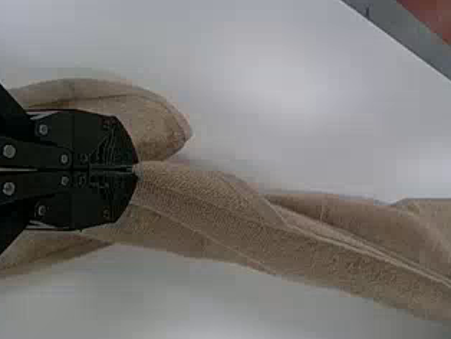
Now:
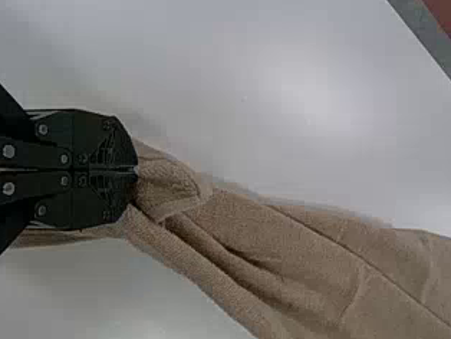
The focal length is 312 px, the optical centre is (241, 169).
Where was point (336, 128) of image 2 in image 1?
[298, 122]
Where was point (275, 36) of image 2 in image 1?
[211, 47]
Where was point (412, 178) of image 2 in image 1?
[387, 150]
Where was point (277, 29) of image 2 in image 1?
[213, 39]
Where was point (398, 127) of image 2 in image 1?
[360, 103]
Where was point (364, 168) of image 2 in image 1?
[335, 154]
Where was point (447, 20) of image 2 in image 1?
out of view
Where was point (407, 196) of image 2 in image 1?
[385, 169]
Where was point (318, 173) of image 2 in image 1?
[290, 171]
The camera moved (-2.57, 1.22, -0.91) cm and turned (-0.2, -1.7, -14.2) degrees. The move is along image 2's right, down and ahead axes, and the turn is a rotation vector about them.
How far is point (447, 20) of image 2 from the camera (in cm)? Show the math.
Match in image 1: out of view, so can't triangulate
Depth by eye ≈ 212.9 cm
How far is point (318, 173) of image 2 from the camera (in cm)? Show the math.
Match in image 1: (290, 171)
Lens distortion: small
With the camera's turn undone = (290, 171) rotated by (0.2, 1.7, 14.2) degrees = (298, 183)
Parallax in x = 298 − 318 = -20 px
Pixels from centre = 298 − 241 = 57 px
Depth = (focal length × move right − pixels from centre × move ahead) ÷ parallax = (312 × (-2.57) − 57 × (-0.91)) ÷ (-20) = (-801.84 − (-51.87)) ÷ (-20) = -749.97 ÷ (-20) = 37.5 cm
